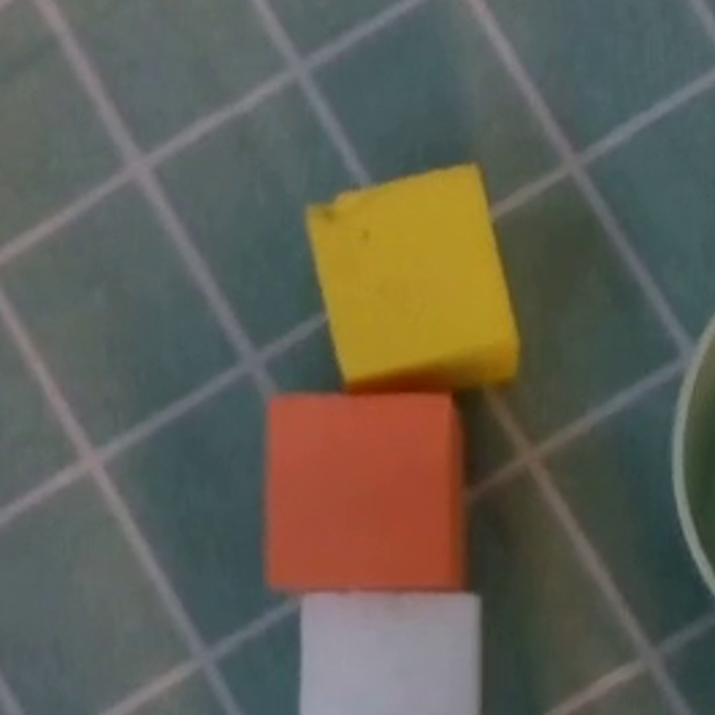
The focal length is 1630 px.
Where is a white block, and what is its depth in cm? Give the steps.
Position in the image: (391, 659)
Opposite edges: (301, 679), (478, 679)
Apparent size = 478 - 301 = 177 px
True size ≈ 3.4 cm
Distance from the camera = focal length × true size / apparent size = 1630 × 3.4 / 177 = 31.3 cm
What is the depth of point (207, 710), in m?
0.342
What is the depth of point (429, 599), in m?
0.314
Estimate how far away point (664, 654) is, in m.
0.355
